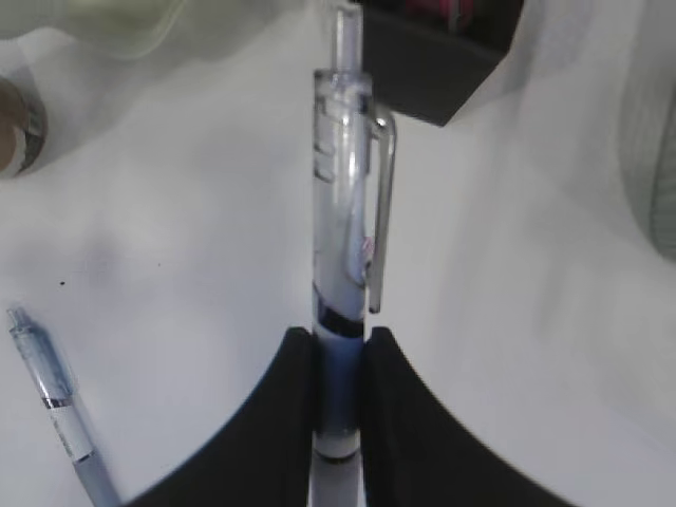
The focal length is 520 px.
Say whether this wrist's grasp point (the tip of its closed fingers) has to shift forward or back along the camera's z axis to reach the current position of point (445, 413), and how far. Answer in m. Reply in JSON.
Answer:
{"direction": "back", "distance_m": 0.039}

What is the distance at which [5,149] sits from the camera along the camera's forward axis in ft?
0.91

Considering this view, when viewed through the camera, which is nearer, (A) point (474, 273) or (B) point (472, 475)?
(B) point (472, 475)

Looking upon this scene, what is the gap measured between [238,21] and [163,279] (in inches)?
6.44

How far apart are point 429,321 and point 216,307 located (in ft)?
0.42

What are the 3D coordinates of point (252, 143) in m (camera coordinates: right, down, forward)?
(-0.053, -0.055, 0.316)

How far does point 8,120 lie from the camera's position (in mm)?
269

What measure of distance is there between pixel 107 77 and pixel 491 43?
0.744 ft

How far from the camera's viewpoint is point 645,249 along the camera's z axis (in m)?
0.32

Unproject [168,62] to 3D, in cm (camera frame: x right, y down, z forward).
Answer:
(-10.5, -10.4, 31.8)

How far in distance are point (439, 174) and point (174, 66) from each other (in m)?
0.17

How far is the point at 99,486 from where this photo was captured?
0.964ft

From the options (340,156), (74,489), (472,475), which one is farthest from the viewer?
(74,489)

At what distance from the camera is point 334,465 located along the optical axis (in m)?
0.11

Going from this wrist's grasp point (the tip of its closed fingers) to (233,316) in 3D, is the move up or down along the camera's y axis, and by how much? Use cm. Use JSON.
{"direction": "down", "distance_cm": 2.5}

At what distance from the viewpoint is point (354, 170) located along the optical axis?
101mm

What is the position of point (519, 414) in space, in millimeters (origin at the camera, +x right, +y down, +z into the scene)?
(108, 110, 316)

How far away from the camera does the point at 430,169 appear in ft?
1.05

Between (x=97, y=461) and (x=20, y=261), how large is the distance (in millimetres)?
124

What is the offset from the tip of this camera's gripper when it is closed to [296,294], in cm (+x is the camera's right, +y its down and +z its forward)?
(-2.5, 1.2, 19.2)

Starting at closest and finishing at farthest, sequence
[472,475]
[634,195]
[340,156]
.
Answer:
[472,475], [340,156], [634,195]

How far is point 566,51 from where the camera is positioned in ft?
1.07

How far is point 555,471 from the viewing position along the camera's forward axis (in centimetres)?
31.5

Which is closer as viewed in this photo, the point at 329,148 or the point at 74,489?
the point at 329,148

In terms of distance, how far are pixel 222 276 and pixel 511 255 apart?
6.99 inches

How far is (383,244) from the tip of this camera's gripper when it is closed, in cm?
19.3
